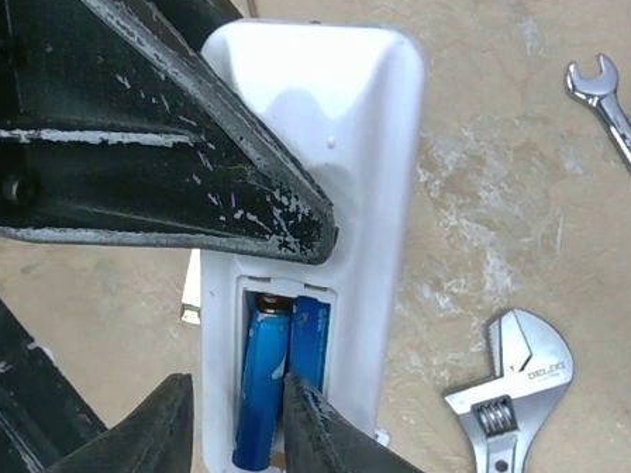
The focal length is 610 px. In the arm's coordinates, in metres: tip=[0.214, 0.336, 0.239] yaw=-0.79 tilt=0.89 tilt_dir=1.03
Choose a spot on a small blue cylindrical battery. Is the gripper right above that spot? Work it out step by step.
Small blue cylindrical battery: at (268, 339)
Spot straight below the gripper: (245, 385)
Error right in the picture ≈ 0.008 m
Error up in the picture ≈ 0.012 m
Picture right, in the arm's axes = (cos(yaw), sin(yaw)) = (cos(-0.79), sin(-0.79)) = (0.704, -0.710)
Picture up, in the arm's axes = (-sin(yaw), cos(yaw)) = (0.710, 0.704)
Move = error right × picture right + error up × picture up = 0.008 × (0.704, -0.710) + 0.012 × (0.710, 0.704) = (0.014, 0.003) m
New position = tip + move = (0.214, 0.336) + (0.014, 0.003) = (0.228, 0.339) m
Distance to move = √(0.014² + 0.003²) = 0.014 m
Lined up (within 0.02 m)? 0.014 < 0.02, so yes
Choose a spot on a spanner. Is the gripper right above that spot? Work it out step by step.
Spanner: at (595, 90)
Spot straight below the gripper: (245, 385)
Error right in the picture ≈ 0.132 m
Error up in the picture ≈ 0.134 m
Picture right, in the arm's axes = (cos(yaw), sin(yaw)) = (cos(-0.79), sin(-0.79)) = (0.704, -0.710)
Picture up, in the arm's axes = (-sin(yaw), cos(yaw)) = (0.710, 0.704)
Move = error right × picture right + error up × picture up = 0.132 × (0.704, -0.710) + 0.134 × (0.710, 0.704) = (0.188, 0.001) m
New position = tip + move = (0.214, 0.336) + (0.188, 0.001) = (0.402, 0.337) m
Distance to move = √(0.188² + 0.001²) = 0.188 m
Lined up (within 0.02 m)? 0.188 ≥ 0.02, so no
